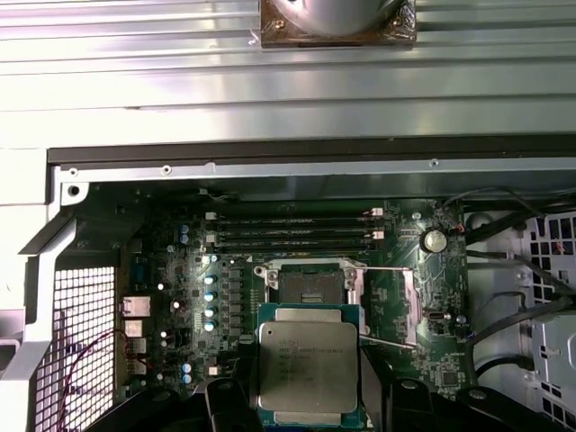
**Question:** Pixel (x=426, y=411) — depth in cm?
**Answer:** 8.9 cm

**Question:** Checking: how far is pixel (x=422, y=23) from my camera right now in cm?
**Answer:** 36.8 cm

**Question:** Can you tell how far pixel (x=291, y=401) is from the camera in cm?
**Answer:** 15.2 cm

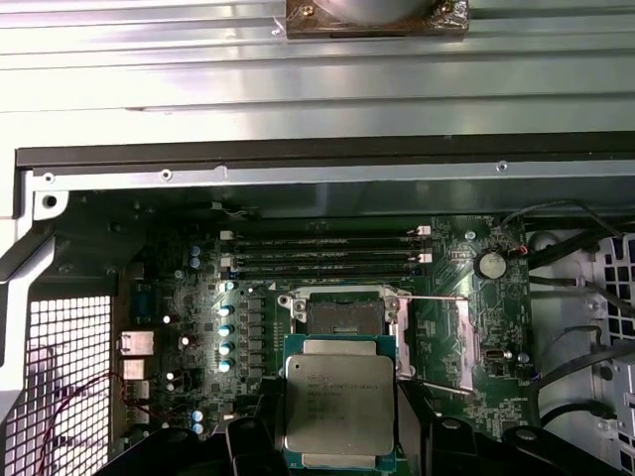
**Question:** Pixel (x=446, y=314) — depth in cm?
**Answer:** 30.1 cm

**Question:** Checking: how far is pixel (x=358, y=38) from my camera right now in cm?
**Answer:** 34.6 cm

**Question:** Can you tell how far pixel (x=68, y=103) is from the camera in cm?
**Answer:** 34.4 cm

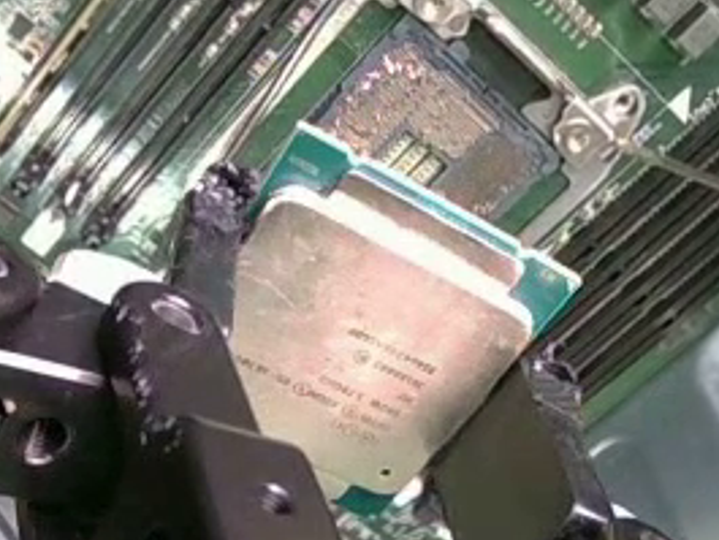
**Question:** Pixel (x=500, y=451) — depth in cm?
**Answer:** 14.3 cm

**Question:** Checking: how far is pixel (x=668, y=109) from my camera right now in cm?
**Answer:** 26.0 cm

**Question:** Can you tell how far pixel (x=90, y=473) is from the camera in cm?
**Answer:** 11.0 cm

